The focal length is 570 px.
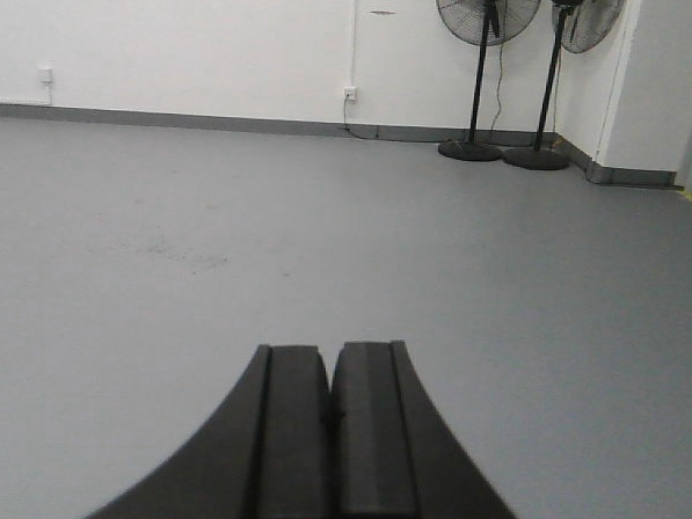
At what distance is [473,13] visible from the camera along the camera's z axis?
3312 mm

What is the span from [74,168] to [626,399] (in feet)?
8.72

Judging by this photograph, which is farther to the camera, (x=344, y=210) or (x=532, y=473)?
(x=344, y=210)

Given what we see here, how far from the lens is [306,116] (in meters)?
3.66

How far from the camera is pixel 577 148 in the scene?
3.32 meters

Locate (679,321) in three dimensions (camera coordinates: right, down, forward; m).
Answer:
(1.066, 0.197, 1.887)

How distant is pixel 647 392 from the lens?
1.55 m

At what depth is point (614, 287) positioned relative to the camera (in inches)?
81.57

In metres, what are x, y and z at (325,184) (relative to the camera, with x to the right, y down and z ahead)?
(-0.106, -0.379, 2.876)

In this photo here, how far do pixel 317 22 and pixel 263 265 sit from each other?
1.98 metres

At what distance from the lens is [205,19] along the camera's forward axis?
3417 millimetres

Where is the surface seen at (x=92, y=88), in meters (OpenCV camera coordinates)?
(-1.640, -1.106, 3.634)

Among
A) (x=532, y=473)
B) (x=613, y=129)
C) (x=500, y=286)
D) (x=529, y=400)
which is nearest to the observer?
(x=532, y=473)

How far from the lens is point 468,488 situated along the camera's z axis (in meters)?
0.10

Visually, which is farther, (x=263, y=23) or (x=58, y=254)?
(x=263, y=23)

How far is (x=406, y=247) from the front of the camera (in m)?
2.28

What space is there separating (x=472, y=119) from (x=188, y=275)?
7.157 feet

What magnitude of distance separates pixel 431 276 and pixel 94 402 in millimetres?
1182

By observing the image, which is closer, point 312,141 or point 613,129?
point 613,129

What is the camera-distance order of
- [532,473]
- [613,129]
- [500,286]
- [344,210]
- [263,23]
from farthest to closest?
[263,23] > [613,129] > [344,210] > [500,286] > [532,473]

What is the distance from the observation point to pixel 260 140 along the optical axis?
354.1 cm

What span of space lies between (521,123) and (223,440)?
378.0 centimetres

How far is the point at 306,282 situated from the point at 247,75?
6.765ft
